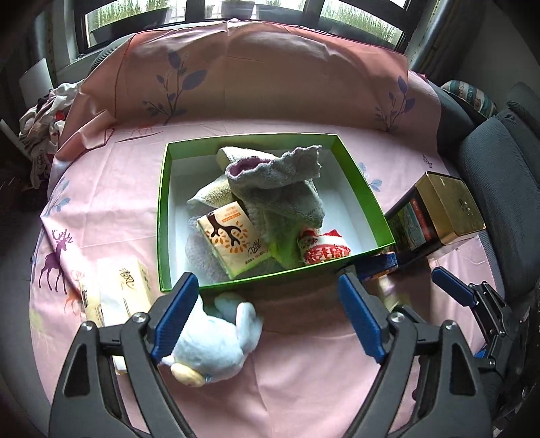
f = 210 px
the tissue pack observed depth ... 21.0 cm
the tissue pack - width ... 5.3 cm
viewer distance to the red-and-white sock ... 23.1 cm
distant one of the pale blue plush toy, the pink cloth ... The pink cloth
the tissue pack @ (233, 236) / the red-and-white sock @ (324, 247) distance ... 10.3 cm
